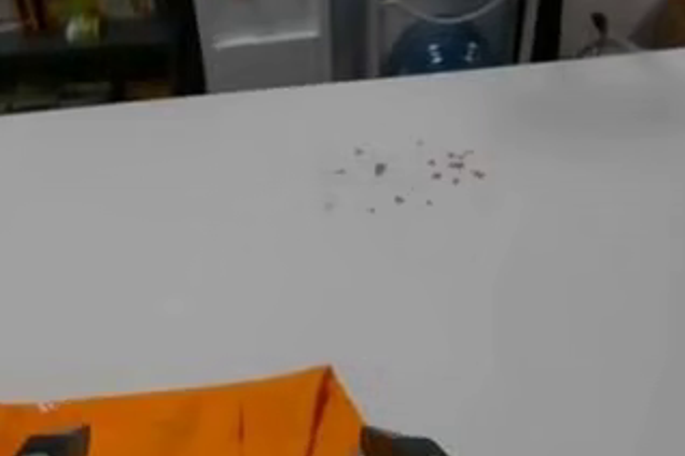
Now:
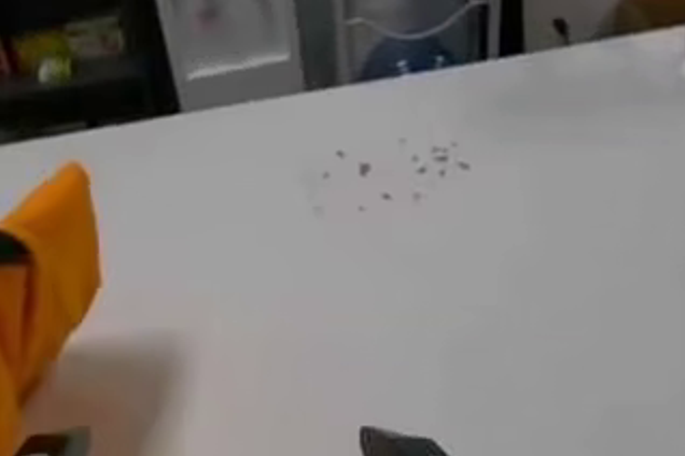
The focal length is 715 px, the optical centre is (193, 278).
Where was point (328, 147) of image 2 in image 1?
[346, 142]
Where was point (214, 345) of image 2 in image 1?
[218, 336]
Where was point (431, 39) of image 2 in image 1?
[466, 25]
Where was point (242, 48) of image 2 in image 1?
[272, 21]
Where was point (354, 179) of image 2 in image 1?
[369, 179]
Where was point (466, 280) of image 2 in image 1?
[469, 293]
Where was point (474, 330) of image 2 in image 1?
[472, 343]
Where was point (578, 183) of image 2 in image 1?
[591, 203]
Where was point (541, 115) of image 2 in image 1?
[563, 127]
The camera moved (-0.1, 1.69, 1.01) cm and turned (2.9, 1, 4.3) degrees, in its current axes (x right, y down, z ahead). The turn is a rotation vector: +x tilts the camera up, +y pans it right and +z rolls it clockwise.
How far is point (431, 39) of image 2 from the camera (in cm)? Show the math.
Match in image 1: (466, 25)
Lens distortion: small
Without the rotation = (466, 25) rotated by (-2.9, -1, -4.3) degrees = (429, 48)
Shift in y = 48 − 39 = 9 px, too small to triangulate
Estimated depth ≈ 165.7 cm
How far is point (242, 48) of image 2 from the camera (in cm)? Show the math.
Match in image 1: (272, 21)
Lens distortion: small
Without the rotation = (272, 21) rotated by (-2.9, -1, -4.3) degrees = (240, 57)
Shift in y = 57 − 48 = 9 px, too small to triangulate
Estimated depth ≈ 159.9 cm
